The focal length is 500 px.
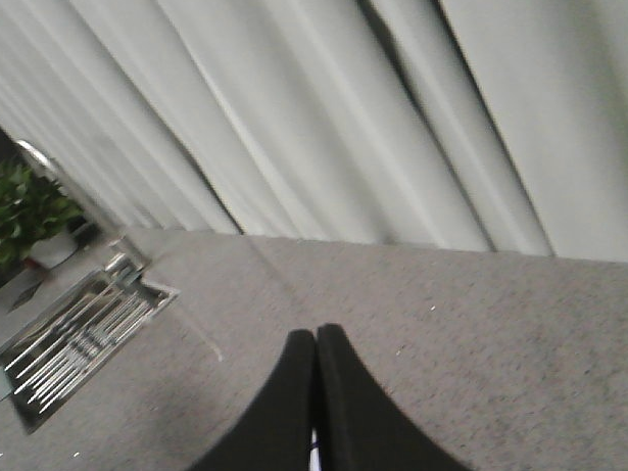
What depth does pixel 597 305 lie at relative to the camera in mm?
457

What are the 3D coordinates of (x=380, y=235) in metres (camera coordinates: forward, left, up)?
(0.738, -0.098, 0.000)

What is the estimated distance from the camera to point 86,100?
1.061m

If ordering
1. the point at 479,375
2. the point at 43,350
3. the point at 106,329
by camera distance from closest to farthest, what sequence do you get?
1. the point at 479,375
2. the point at 106,329
3. the point at 43,350

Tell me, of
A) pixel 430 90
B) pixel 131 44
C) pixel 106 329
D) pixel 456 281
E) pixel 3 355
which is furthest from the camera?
pixel 3 355

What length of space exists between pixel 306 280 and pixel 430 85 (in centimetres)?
37.5

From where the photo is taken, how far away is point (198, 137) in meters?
0.848

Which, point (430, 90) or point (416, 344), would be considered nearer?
point (430, 90)

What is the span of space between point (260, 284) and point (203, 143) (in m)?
0.259

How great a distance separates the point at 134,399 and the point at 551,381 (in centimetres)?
57.6

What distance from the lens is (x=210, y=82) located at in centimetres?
73.1

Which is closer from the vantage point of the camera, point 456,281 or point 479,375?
point 479,375

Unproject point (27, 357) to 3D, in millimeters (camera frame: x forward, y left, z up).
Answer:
(1152, 650, -275)

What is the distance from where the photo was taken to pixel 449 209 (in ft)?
1.950

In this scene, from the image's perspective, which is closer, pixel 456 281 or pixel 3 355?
pixel 456 281

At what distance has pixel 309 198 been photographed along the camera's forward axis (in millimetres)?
786

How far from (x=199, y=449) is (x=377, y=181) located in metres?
0.392

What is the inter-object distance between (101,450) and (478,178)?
23.47 inches

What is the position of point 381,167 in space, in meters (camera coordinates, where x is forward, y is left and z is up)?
(0.637, -0.086, 0.088)

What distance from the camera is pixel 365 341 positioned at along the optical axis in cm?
58.2

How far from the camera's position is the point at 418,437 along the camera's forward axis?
71mm

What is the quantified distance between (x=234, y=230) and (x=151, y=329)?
0.276m

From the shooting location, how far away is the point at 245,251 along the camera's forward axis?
98.2 cm
